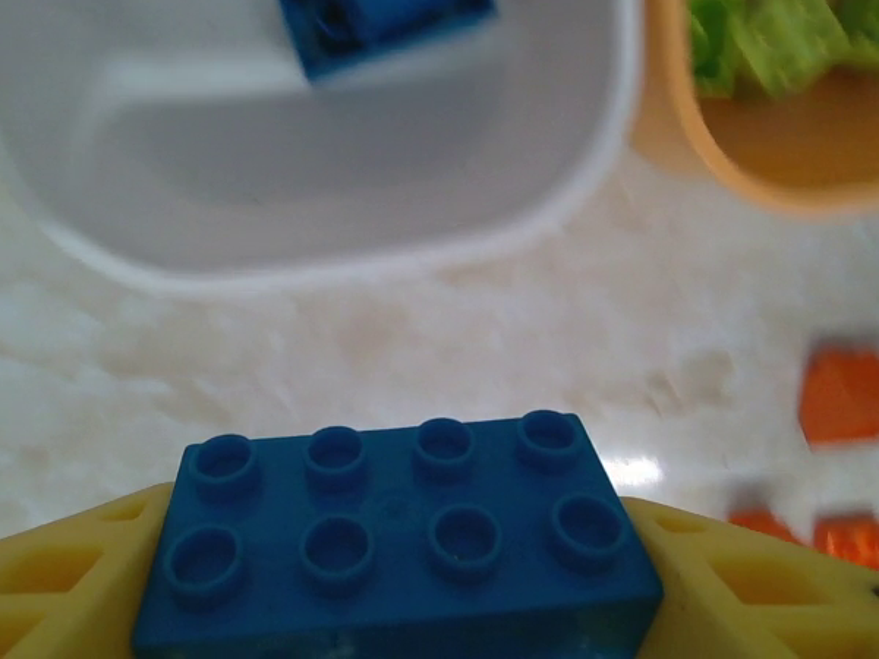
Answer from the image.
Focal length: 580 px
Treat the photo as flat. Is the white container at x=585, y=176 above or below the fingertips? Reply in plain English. In the photo, the white container at x=585, y=176 is above the fingertips.
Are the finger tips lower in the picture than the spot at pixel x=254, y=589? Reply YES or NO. NO.
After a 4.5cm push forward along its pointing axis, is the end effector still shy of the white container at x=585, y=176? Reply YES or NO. YES
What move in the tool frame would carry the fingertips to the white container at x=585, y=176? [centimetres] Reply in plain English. The hand-frame displacement from the fingertips to the white container at x=585, y=176 is 4.8cm to the right, 3.7cm up and 8.5cm forward.
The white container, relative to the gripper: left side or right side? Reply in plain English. In this image, the white container sits on the gripper's right.
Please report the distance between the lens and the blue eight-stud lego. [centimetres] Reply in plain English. The depth of the blue eight-stud lego is 7.9cm.
